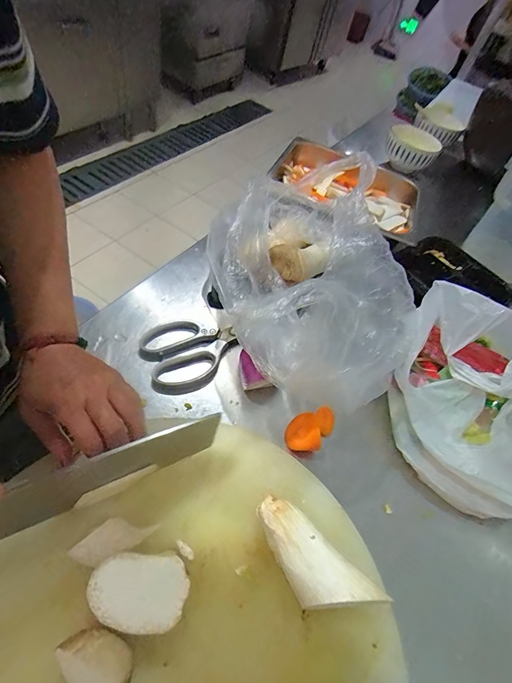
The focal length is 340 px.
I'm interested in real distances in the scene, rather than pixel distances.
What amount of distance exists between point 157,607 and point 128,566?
40 mm

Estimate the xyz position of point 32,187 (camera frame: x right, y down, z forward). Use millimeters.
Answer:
(-206, -142, 317)

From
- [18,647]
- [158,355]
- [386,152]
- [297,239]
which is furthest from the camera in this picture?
[386,152]

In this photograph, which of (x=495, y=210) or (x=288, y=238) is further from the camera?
(x=495, y=210)

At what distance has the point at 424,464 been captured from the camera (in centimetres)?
43.4

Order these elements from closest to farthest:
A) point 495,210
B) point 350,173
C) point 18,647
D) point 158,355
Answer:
1. point 18,647
2. point 158,355
3. point 350,173
4. point 495,210

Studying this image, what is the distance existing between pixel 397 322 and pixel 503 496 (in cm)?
23.7

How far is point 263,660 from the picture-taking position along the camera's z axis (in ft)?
0.94

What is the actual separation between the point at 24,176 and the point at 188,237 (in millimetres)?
1732

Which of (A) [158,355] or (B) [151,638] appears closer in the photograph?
(B) [151,638]

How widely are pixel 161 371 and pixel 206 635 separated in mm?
283

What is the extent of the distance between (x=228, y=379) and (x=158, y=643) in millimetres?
284

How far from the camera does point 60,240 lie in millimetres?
349

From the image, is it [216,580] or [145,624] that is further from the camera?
[216,580]

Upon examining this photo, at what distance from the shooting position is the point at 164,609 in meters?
0.28

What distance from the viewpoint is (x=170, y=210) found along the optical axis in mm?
2043

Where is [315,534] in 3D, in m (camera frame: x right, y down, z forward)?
(0.056, 0.180, 0.322)

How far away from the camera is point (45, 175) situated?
32.5cm

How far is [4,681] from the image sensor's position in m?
0.26

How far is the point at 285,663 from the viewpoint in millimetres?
285

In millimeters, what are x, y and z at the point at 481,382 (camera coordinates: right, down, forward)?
(279, 51, 426)

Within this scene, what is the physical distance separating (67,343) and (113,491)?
0.15 meters

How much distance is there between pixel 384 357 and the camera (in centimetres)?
40.3
